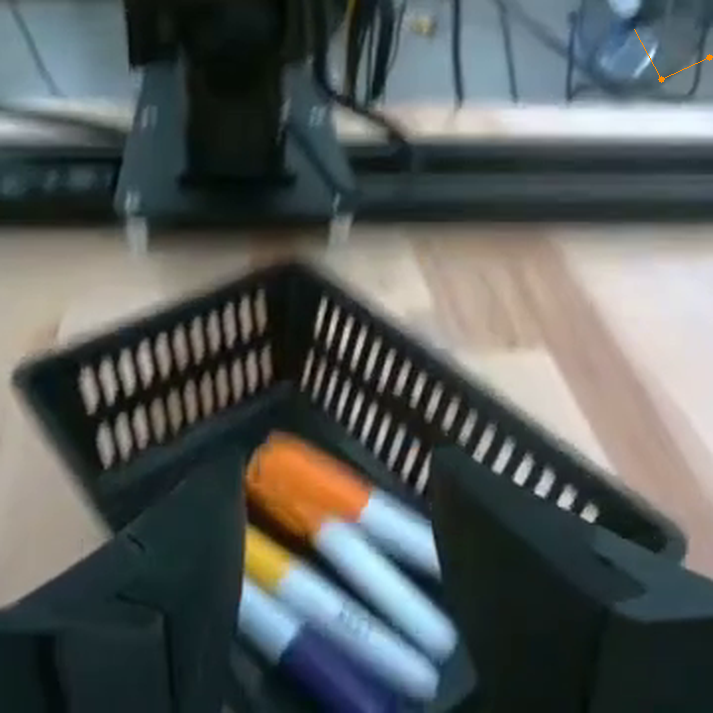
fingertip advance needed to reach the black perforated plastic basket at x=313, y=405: 0.13 meters.
